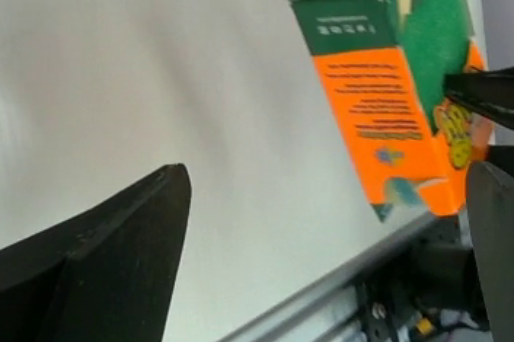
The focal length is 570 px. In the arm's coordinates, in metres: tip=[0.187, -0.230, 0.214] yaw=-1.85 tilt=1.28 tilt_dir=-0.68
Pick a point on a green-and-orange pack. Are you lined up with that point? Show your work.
Green-and-orange pack: pixel (383, 13)
Spot straight below the gripper: (3, 200)
Error right in the image: about 0.056 m
Error up in the image: about 0.067 m
Image right, in the arm's axes = (cos(yaw), sin(yaw)) = (cos(-1.85), sin(-1.85)) = (-0.276, -0.961)
Image up, in the arm's axes = (-sin(yaw), cos(yaw)) = (0.961, -0.276)
Move = error right * image right + error up * image up = 0.056 * (-0.276, -0.961) + 0.067 * (0.961, -0.276) = (0.049, -0.072) m
Target = tip + move = (0.187, -0.230) + (0.049, -0.072) = (0.236, -0.302) m
Distance to move = sqrt(0.049^2 + (-0.072)^2) = 0.087 m
Lined up (within 0.02 m)? 0.087 >= 0.02, so no
